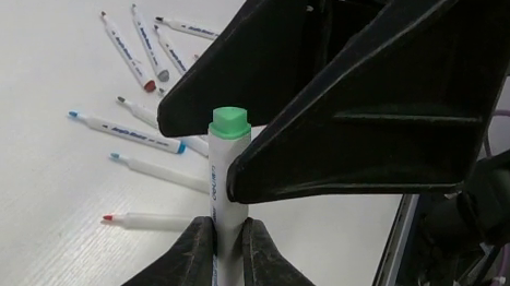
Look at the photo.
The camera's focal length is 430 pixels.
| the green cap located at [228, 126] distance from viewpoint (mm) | 126 |
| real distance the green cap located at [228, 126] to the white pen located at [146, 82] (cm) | 35 |
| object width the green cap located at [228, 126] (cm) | 1 |
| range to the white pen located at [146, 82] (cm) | 45 |
